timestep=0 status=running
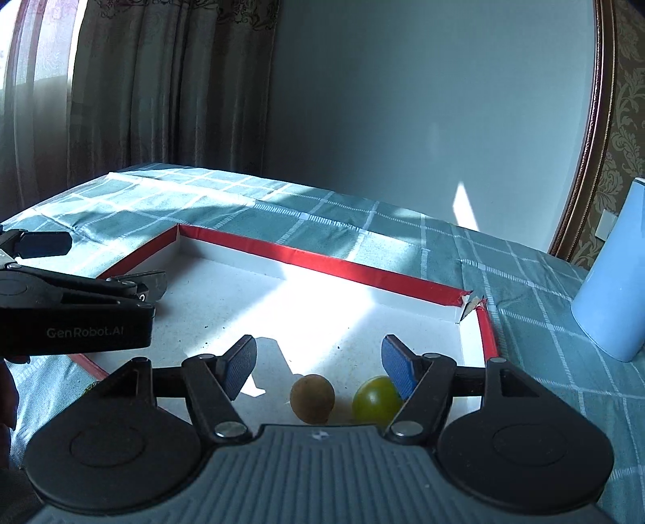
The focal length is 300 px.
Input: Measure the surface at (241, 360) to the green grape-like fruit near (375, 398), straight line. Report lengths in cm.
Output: 7.4 cm
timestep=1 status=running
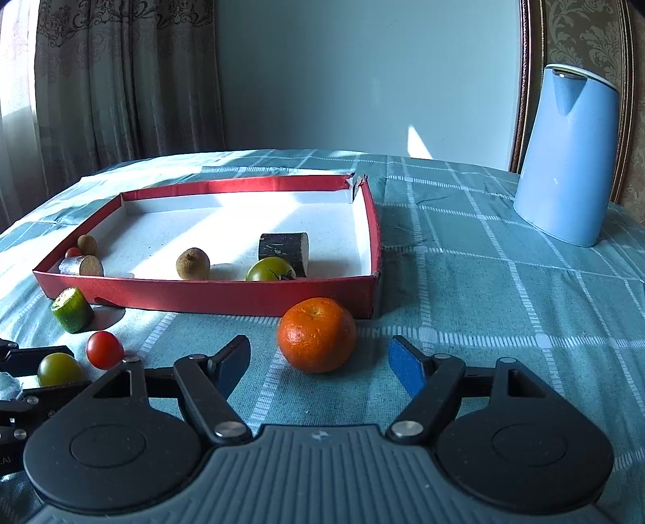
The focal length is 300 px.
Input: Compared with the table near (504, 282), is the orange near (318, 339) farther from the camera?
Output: no
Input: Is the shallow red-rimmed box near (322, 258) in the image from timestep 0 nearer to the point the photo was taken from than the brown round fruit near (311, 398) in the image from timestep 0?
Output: no
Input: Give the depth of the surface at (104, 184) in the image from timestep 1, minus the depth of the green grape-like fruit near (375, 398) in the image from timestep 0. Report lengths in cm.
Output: 37.3 cm
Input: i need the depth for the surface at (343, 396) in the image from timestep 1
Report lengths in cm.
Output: 15.3 cm
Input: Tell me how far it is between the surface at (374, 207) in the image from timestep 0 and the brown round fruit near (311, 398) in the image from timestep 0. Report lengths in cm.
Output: 45.1 cm
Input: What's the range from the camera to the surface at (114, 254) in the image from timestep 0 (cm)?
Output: 29.9 cm
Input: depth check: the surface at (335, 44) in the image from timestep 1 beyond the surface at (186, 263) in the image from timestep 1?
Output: yes
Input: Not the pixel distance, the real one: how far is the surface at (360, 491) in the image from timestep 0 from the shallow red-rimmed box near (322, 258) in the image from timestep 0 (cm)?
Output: 25.3 cm
